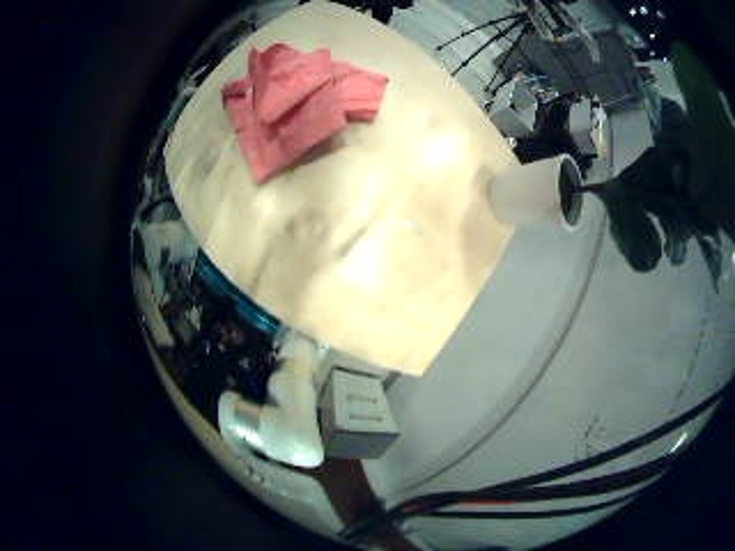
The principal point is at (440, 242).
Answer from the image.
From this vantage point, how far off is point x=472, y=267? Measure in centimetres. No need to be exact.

About 48 centimetres.

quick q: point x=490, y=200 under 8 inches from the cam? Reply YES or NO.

NO.

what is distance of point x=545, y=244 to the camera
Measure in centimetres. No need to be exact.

About 87 centimetres.

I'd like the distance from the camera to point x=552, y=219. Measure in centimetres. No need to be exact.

About 34 centimetres.

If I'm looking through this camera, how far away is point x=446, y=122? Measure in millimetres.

About 396 millimetres.

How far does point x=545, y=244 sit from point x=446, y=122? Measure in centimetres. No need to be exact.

About 81 centimetres.

